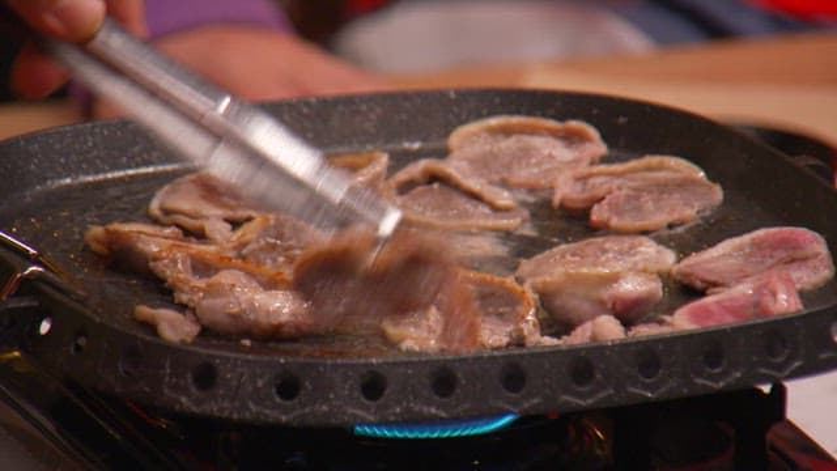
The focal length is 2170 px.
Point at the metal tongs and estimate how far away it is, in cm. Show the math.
Location: (221, 132)
Opposite edges: (46, 41), (391, 232)
Span in pixels = √((391 - 46)² + (232 - 41)²) = 394 px
Real span ≈ 15.4 cm
Distance = focal length × real span / span in pixels = 2170 × 15.4 / 394 = 84.8 cm
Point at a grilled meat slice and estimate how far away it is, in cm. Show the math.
Location: (389, 285)
Opposite edges: (296, 266), (475, 305)
Span in pixels = √((475 - 296)² + (305 - 266)²) = 183 px
Real span ≈ 7.1 cm
Distance = focal length × real span / span in pixels = 2170 × 7.1 / 183 = 84.2 cm
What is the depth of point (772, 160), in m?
1.028
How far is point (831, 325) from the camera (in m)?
0.785
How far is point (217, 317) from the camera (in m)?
0.876
